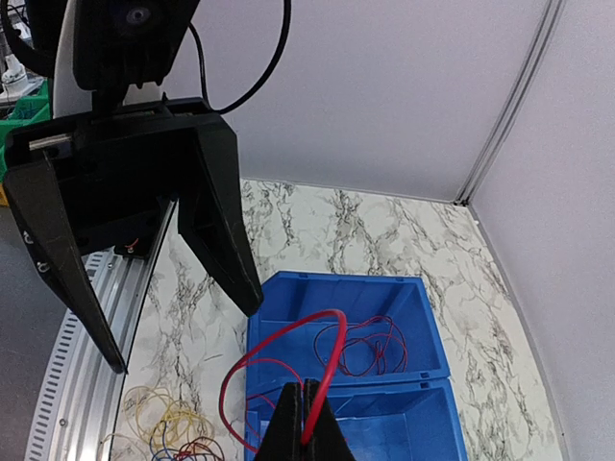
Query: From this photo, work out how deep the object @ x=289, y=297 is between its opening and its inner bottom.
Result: 4.4 inches
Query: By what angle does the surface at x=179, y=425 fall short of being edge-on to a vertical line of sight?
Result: 90 deg
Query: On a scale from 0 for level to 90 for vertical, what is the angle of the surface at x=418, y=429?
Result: 89 deg
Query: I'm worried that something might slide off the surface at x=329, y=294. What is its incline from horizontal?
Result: 88 deg
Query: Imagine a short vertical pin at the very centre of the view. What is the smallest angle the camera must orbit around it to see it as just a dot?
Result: 46 deg
